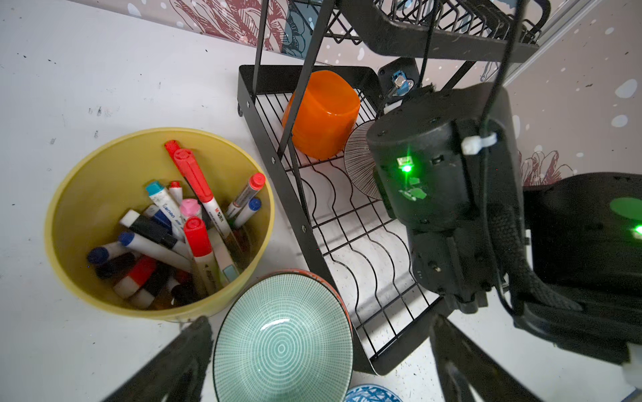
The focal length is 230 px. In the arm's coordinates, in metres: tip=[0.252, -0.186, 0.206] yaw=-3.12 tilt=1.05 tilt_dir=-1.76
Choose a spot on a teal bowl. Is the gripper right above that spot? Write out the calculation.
Teal bowl: pixel (281, 344)
Spot straight below the gripper: (261, 336)
Error right in the image ≈ 0.021 m
Error up in the image ≈ -0.006 m
Image right, in the arm's axes = (cos(yaw), sin(yaw)) = (cos(-3.12), sin(-3.12)) = (-1.000, -0.022)
Image up, in the arm's axes = (-sin(yaw), cos(yaw)) = (0.022, -1.000)
Move = error right · image right + error up · image up = 0.021 · (-1.000, -0.022) + (-0.006) · (0.022, -1.000) = (-0.021, 0.006) m
Goal = tip + move = (0.252, -0.186) + (-0.021, 0.006) = (0.231, -0.180) m
Distance to move = √((-0.021)² + 0.006²) = 0.022 m
Lined up (within 0.02 m)? 0.022 ≥ 0.02, so no
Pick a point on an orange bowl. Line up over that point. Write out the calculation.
Orange bowl: pixel (321, 111)
Spot straight below the gripper: (261, 336)
Error right in the image ≈ 0.042 m
Error up in the image ≈ 0.249 m
Image right, in the arm's axes = (cos(yaw), sin(yaw)) = (cos(-3.12), sin(-3.12)) = (-1.000, -0.022)
Image up, in the arm's axes = (-sin(yaw), cos(yaw)) = (0.022, -1.000)
Move = error right · image right + error up · image up = 0.042 · (-1.000, -0.022) + 0.249 · (0.022, -1.000) = (-0.037, -0.250) m
Goal = tip + move = (0.252, -0.186) + (-0.037, -0.250) = (0.215, -0.436) m
Distance to move = √((-0.037)² + (-0.250)²) = 0.253 m
Lined up already (within 0.02 m)? 0.253 ≥ 0.02, so no
